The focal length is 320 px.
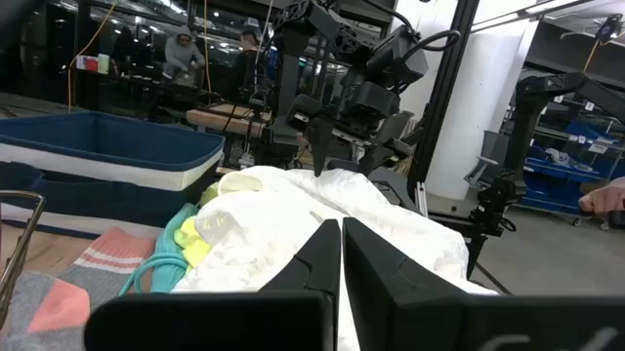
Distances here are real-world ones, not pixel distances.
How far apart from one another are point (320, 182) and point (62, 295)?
0.999ft

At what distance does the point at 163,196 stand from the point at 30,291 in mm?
166

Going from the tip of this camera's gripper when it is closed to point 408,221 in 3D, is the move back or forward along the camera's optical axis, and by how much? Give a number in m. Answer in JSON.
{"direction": "forward", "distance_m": 0.288}

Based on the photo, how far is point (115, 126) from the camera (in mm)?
633

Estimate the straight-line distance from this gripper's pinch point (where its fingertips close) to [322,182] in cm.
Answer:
34.2

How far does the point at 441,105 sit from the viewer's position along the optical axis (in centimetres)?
72.8

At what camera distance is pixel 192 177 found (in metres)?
0.442

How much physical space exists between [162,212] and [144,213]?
0.022 m

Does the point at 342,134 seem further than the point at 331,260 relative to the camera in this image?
Yes

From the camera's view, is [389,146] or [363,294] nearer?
[363,294]

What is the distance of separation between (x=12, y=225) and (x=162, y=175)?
213mm

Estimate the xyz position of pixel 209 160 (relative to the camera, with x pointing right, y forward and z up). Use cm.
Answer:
(-16.8, 50.5, 3.0)

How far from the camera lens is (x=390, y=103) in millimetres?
431

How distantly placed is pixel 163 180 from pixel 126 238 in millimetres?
102

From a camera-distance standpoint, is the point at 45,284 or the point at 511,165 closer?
the point at 45,284

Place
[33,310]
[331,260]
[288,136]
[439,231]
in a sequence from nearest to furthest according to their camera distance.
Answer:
[331,260], [33,310], [439,231], [288,136]

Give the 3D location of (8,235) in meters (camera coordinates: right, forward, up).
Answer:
(-0.392, 0.401, -0.072)

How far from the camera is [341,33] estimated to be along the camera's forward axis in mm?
474

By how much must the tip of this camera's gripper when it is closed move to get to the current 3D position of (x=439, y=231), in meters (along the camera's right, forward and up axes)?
(0.145, 0.280, -0.046)

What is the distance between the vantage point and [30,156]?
36.1 centimetres

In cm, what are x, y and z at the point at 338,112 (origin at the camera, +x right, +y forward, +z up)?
(3.3, 44.2, 9.3)

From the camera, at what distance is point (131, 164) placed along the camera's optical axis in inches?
14.97

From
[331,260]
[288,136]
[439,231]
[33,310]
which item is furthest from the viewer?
[288,136]

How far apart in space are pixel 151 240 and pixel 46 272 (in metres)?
0.112

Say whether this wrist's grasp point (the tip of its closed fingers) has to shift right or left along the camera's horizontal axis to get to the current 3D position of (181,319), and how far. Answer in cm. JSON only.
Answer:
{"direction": "left", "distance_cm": 2.5}

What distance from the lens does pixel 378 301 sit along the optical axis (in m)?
0.067

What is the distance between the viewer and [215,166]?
0.551 m
